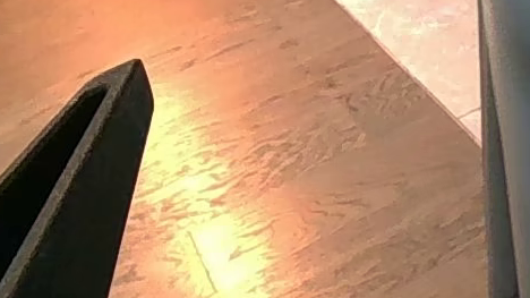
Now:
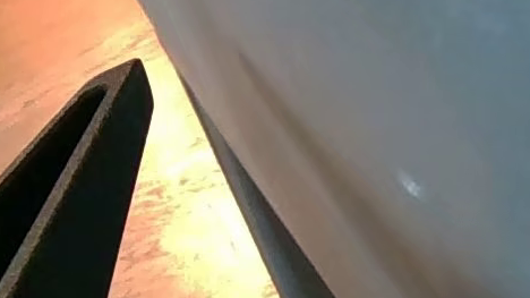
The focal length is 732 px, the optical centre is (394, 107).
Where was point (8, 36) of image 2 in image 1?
[13, 55]
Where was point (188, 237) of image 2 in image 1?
[165, 263]
